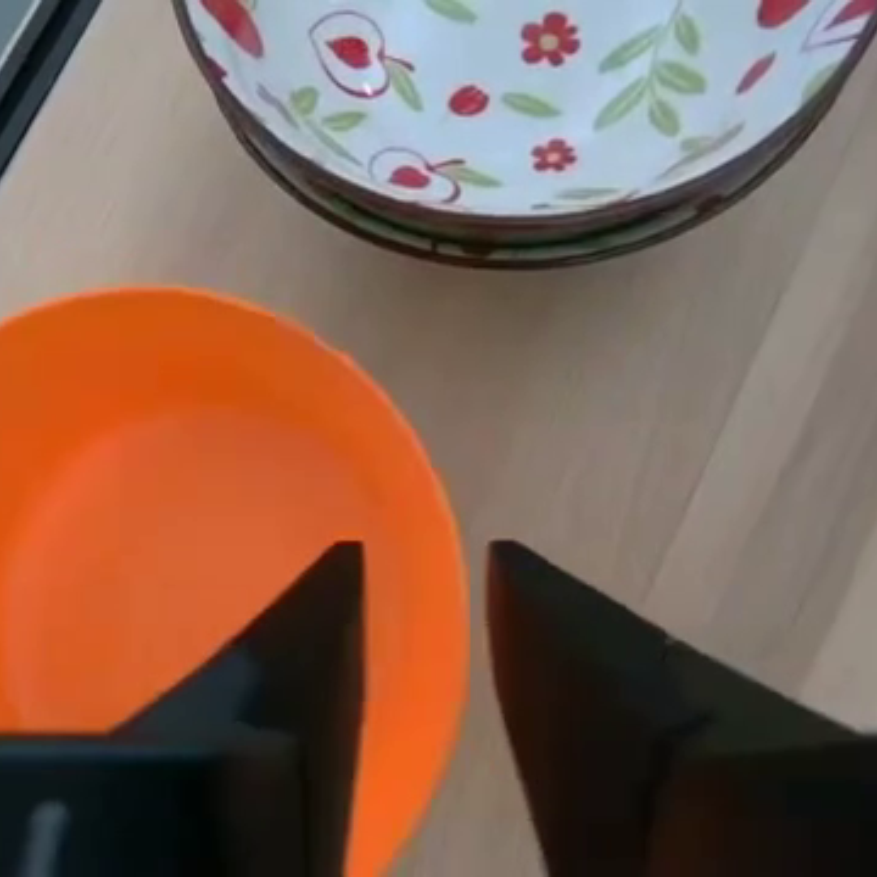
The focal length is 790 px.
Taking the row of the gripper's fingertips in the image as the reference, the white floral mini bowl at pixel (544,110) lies above it.
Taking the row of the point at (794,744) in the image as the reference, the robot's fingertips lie above it.
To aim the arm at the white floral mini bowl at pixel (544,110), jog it 3 cm right and 7 cm up.
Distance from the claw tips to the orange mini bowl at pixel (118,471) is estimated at 13 cm.
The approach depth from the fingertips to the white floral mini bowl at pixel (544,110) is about 9 cm.
